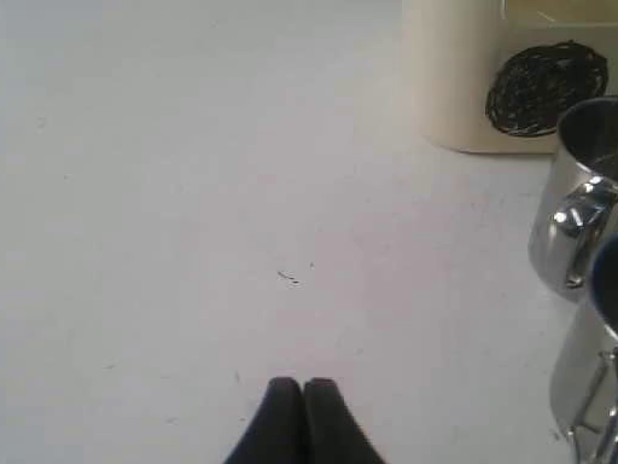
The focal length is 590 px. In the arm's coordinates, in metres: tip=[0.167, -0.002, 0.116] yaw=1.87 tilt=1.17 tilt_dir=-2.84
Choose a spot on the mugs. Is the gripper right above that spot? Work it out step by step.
Mugs: pixel (604, 199)
Where the gripper would land: below the image
Error right in the image ≈ 0.132 m
Error up in the image ≈ 0.142 m
Image right, in the arm's axes = (cos(yaw), sin(yaw)) = (cos(1.87), sin(1.87)) = (-0.295, 0.956)
Image up, in the arm's axes = (-sin(yaw), cos(yaw)) = (-0.956, -0.295)
Move = error right * image right + error up * image up = 0.132 * (-0.295, 0.956) + 0.142 * (-0.956, -0.295) = (-0.175, 0.084) m
Goal = tip + move = (0.167, -0.002) + (-0.175, 0.084) = (-0.008, 0.082) m
Length of the move = sqrt((-0.175)^2 + 0.084^2) = 0.194 m
Lined up (within 0.02 m)? 0.194 >= 0.02, so no
